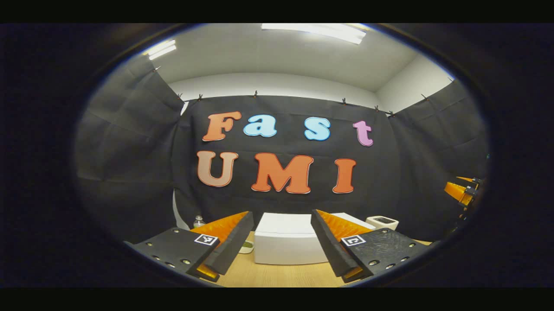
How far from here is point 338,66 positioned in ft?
4.893

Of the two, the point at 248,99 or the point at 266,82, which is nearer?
the point at 248,99

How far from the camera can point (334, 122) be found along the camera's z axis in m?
0.972

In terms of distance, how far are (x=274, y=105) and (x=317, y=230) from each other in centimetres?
110.5

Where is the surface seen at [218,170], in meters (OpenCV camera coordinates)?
(-0.410, 0.101, 0.925)

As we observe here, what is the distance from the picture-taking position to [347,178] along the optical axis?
2.980 feet

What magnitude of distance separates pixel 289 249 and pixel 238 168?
67.9 cm

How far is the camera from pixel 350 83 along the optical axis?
174.7 cm

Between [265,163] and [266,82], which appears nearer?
[265,163]

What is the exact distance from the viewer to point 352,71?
1481 millimetres

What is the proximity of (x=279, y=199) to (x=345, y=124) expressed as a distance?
2.655 feet

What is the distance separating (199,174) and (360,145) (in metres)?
1.263

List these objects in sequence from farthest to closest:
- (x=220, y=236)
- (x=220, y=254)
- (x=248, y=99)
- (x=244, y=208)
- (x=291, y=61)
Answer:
(x=291, y=61) → (x=248, y=99) → (x=244, y=208) → (x=220, y=236) → (x=220, y=254)

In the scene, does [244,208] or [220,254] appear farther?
[244,208]

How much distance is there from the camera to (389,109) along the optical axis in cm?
144.1

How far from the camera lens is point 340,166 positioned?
3.021 ft

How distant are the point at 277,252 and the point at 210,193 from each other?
0.720m

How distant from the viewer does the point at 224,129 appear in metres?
1.034

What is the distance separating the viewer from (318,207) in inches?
34.74

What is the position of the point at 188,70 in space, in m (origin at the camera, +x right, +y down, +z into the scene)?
(-1.347, -1.532, 1.395)

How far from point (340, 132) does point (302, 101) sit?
417mm

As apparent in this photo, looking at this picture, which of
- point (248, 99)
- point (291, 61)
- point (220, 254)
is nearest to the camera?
point (220, 254)

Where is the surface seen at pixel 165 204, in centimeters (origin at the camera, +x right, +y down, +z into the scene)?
(-88.0, 41.6, 78.0)
